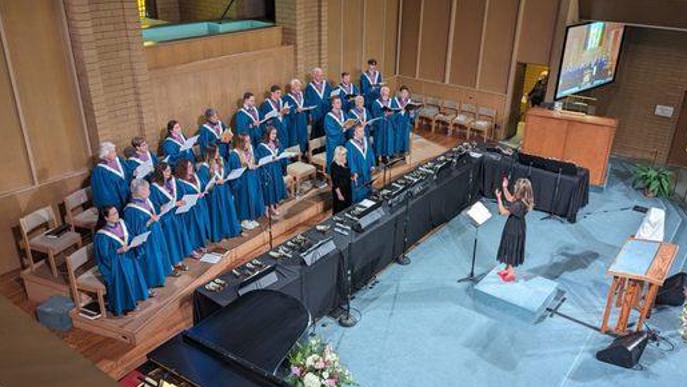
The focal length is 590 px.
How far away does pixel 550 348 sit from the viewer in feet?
23.4

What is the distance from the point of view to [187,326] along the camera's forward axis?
7310 mm

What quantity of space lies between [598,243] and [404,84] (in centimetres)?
739

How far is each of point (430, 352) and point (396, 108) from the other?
599 centimetres

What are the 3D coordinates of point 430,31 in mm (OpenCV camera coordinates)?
(2151, -4015, 14627)

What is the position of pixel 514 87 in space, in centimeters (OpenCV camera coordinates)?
(406, -252, 1398)

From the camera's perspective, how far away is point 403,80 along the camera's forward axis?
50.9 feet

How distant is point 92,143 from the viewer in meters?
8.67

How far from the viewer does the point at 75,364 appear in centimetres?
122

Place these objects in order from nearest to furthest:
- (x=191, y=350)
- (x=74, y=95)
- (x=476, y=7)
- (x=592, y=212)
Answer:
(x=191, y=350) < (x=74, y=95) < (x=592, y=212) < (x=476, y=7)

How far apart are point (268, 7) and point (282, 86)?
2.00 metres

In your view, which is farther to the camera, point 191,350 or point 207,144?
point 207,144

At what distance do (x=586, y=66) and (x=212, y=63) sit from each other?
26.6ft

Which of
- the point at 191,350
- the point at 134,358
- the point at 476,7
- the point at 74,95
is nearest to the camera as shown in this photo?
the point at 191,350

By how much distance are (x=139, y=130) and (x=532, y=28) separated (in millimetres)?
8881

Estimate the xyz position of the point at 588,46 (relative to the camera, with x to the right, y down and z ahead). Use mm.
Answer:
(5388, -3234, 12881)

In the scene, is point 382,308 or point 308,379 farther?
point 382,308

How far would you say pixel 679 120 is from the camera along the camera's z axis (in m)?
13.5

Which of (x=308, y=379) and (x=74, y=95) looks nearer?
(x=308, y=379)

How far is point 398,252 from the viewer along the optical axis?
29.0ft

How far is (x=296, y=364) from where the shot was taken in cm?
494

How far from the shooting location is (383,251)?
27.6 feet

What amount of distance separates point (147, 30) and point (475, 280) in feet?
23.5
